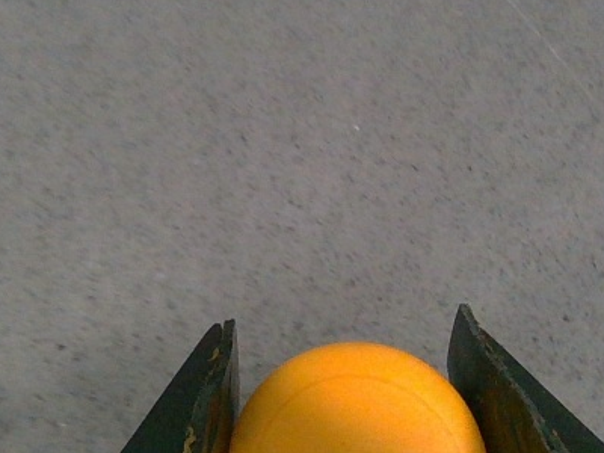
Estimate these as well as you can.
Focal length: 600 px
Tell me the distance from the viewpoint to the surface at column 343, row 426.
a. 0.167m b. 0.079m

b

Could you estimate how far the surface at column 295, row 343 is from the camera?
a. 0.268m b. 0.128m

a

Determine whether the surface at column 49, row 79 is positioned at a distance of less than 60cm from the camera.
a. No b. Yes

b

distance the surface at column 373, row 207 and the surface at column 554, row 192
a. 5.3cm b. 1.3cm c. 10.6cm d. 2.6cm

c

